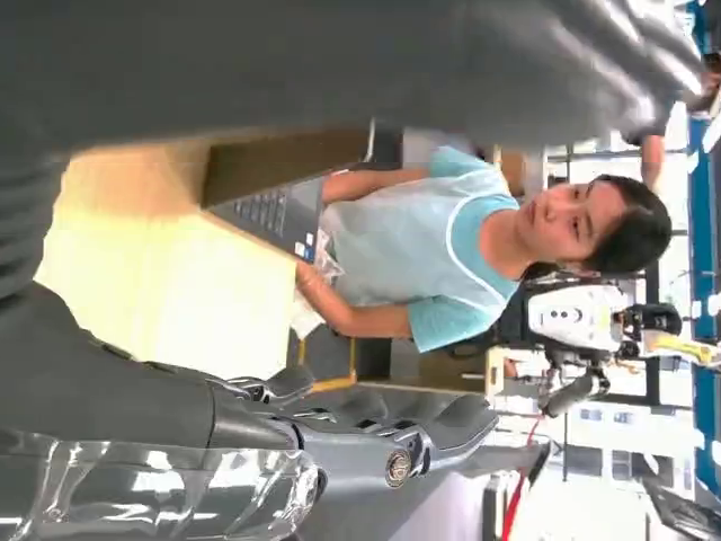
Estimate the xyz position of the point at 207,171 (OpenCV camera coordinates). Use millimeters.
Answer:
(-168, -109, 540)

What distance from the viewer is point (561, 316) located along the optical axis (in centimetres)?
211.0

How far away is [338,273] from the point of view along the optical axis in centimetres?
109.0

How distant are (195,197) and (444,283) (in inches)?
22.72

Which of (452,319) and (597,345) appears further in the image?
(597,345)

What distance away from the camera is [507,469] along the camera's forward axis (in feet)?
10.654

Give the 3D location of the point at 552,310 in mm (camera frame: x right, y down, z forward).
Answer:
(847, 177, 2133)

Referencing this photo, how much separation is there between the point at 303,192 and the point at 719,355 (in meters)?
1.796

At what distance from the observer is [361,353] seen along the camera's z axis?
2.859 metres

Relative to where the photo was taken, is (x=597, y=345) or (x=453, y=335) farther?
(x=597, y=345)

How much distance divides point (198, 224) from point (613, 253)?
0.660m

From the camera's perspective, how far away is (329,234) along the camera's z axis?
3.598 ft

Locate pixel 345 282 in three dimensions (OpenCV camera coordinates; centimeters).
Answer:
(-3.3, 2.6, 108.9)

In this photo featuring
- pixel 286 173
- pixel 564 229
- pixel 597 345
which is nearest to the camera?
pixel 286 173

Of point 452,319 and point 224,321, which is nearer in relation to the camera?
point 224,321

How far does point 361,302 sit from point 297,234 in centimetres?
40.4

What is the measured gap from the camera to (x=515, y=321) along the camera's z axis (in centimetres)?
223.2

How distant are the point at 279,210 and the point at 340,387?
2094 mm

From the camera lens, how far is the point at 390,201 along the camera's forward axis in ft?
3.485

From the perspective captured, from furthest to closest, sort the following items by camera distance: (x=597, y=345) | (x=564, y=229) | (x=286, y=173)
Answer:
(x=597, y=345) > (x=564, y=229) > (x=286, y=173)

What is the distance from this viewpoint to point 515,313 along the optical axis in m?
2.242

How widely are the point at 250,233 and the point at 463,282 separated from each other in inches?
19.77

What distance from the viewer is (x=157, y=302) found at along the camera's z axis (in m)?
0.487
